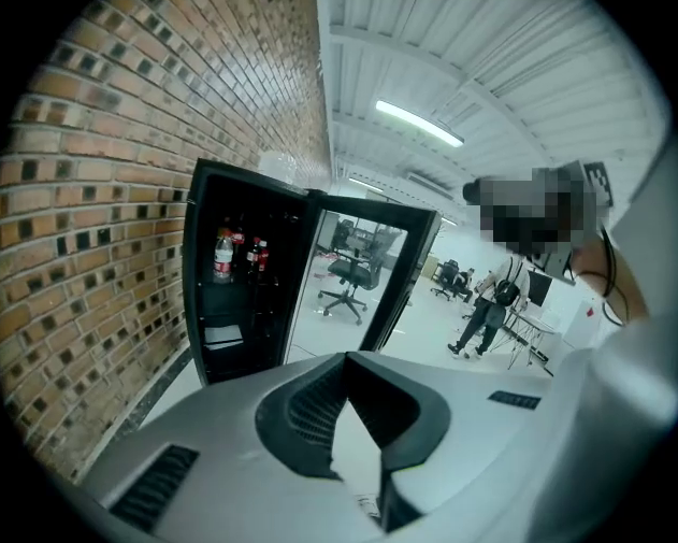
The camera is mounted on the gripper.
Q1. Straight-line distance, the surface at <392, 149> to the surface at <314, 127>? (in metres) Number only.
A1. 2.24

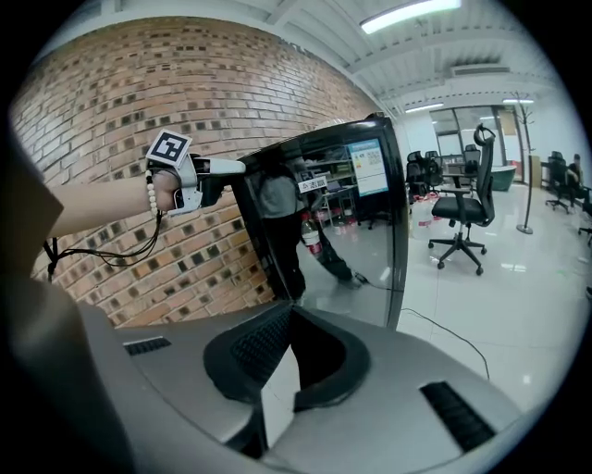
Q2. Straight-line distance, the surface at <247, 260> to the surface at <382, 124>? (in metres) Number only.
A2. 0.71

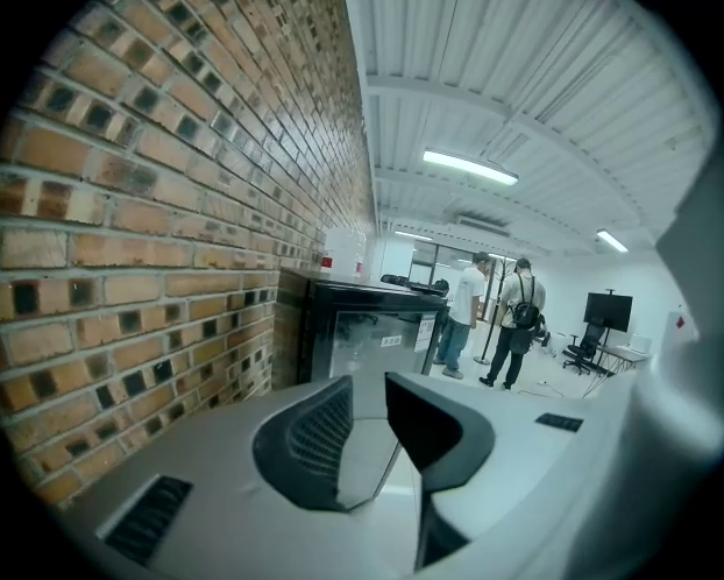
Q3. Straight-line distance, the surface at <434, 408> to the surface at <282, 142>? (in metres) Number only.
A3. 0.73

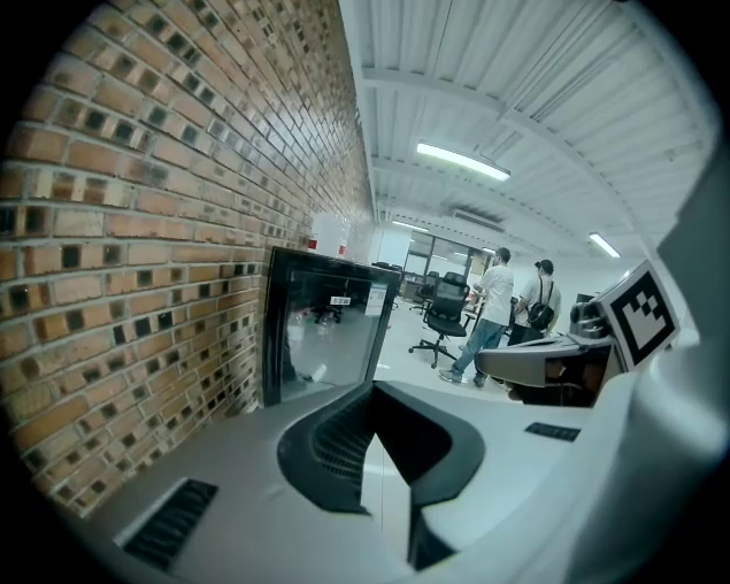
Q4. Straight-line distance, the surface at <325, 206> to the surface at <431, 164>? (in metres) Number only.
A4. 2.39

